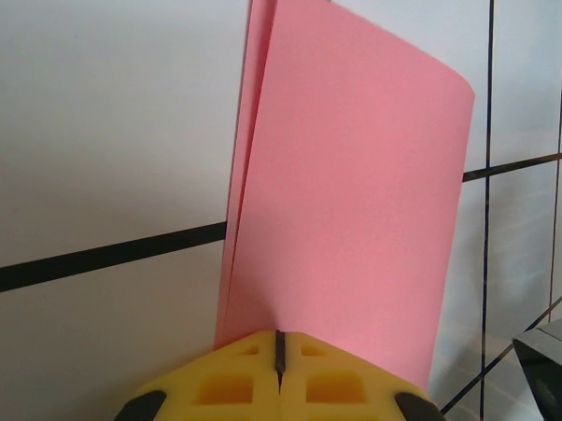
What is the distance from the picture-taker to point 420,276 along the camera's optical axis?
13.8 cm

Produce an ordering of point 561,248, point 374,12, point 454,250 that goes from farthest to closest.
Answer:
point 561,248, point 454,250, point 374,12

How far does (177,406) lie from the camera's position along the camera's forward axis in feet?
0.195

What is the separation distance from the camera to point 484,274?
6.85 inches

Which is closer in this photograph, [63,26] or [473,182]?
[63,26]

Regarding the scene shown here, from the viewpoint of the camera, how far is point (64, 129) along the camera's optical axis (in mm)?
62

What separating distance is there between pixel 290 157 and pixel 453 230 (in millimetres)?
91

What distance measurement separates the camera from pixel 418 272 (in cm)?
13.7

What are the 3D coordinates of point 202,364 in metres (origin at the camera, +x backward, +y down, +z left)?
(-0.073, 0.031, 0.016)

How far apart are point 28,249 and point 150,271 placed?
0.022 metres

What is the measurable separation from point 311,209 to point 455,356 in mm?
113

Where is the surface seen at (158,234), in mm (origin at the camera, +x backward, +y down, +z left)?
(-74, 5, 25)

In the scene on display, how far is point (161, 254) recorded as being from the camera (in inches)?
2.94

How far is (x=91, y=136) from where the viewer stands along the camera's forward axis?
2.55 inches

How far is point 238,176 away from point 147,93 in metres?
0.026

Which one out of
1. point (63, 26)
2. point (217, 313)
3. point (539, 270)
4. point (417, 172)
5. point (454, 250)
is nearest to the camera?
point (63, 26)

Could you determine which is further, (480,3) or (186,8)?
(480,3)

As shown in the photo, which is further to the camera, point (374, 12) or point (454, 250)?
point (454, 250)

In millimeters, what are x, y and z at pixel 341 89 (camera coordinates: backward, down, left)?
(-103, -34, -17)

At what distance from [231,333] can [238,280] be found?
1.3 cm

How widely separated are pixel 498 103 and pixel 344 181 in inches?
4.23

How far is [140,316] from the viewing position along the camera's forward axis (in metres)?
0.073

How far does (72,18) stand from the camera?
61 mm
